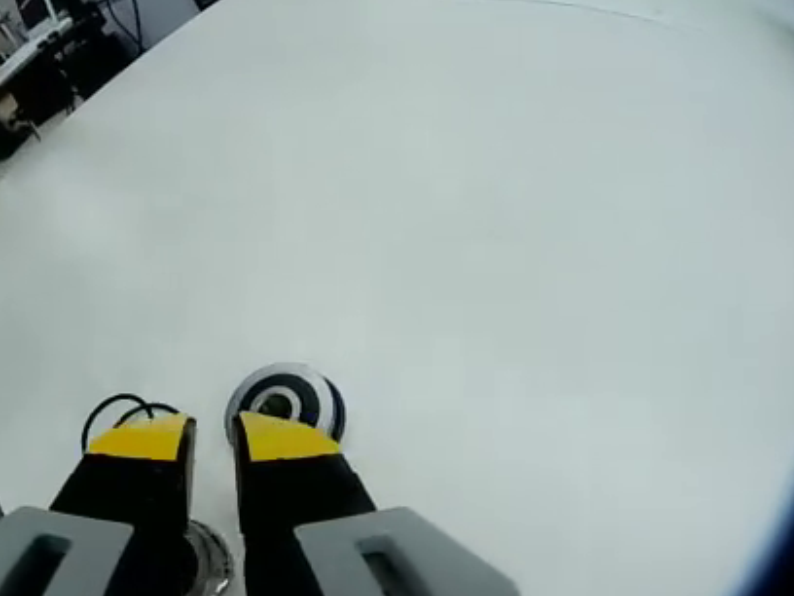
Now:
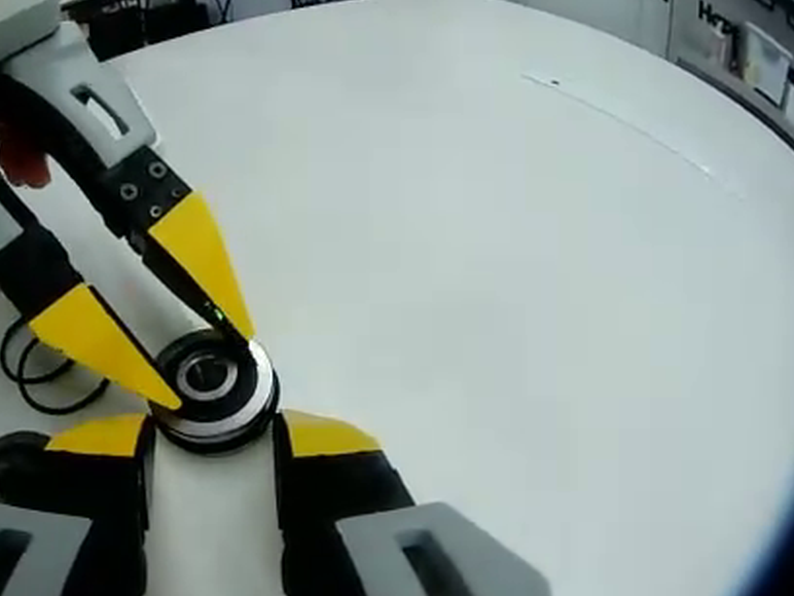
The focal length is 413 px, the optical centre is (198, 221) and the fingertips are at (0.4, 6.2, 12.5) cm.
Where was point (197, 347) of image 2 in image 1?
[260, 388]
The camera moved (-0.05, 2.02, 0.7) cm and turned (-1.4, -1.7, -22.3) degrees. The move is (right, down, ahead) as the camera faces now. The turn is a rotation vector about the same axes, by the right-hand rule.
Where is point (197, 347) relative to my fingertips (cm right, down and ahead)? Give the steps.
Match in image 1: (260, 388)
Lens distortion: too large to triangulate
Depth ~ 13.1 cm
Right of the camera = (x - centre x) * depth / focal length = (197 - 198) * 13.1 / 413 = 0.0 cm
Down from the camera = (y - centre y) * depth / focal length = (347 - 221) * 13.1 / 413 = 4.0 cm
From the fingertips = (right, down, depth) - fingertips = (0.0, 4.0, 13.1) - (0.4, 6.2, 12.5) = (-0.4, -2.2, 0.6) cm
Is that point where the fingertips would close? no
